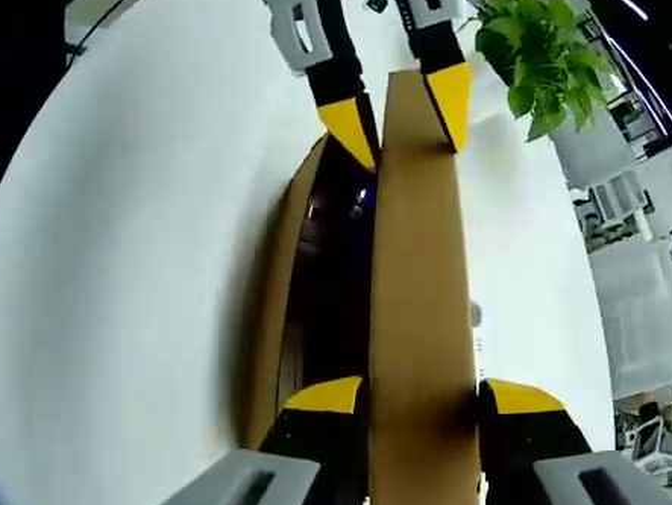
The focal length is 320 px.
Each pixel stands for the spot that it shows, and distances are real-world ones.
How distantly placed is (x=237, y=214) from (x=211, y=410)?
0.18 metres

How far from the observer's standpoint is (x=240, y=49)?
369 mm

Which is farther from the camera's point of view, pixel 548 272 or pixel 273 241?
pixel 548 272

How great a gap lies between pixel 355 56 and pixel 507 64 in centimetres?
46.2

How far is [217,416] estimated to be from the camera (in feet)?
0.75

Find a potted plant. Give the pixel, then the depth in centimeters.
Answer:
(540, 73), 40.6 centimeters

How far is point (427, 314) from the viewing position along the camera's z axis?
0.12 meters

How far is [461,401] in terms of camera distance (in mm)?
99

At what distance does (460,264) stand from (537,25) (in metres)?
0.53

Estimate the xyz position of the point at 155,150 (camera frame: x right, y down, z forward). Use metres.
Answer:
(-0.190, -0.097, 0.276)

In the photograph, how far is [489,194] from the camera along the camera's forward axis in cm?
52.6

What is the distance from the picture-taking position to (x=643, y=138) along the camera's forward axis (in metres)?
2.90

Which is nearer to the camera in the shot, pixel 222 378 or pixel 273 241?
pixel 222 378

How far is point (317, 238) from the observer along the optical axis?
22.7 centimetres

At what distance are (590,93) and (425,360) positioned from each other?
1.950 ft

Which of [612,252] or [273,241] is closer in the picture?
[273,241]

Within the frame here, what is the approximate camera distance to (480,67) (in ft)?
1.60

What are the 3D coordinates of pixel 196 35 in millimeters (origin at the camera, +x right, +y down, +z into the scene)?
(-216, -289, 339)
